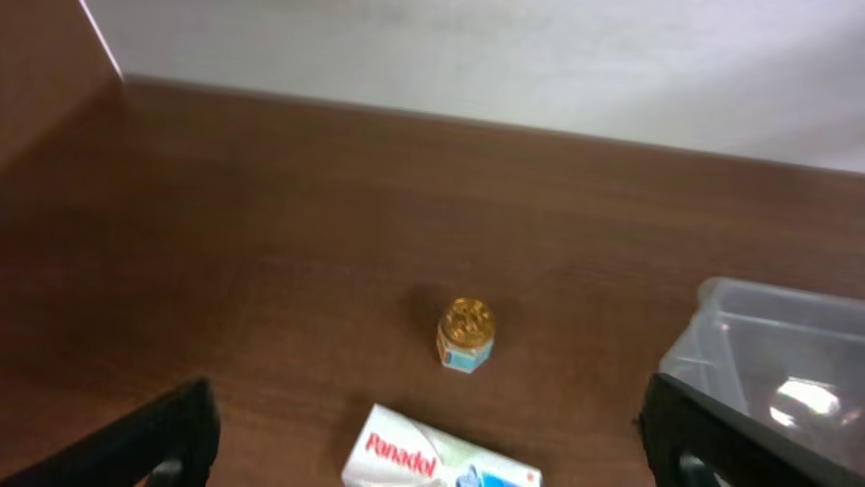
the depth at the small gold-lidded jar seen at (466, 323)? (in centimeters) 33.1 cm
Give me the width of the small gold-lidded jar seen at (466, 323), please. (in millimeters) 41 mm
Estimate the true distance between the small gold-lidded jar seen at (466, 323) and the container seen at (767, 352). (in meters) 0.237 m
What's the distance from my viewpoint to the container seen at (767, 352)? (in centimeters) 34.0 cm
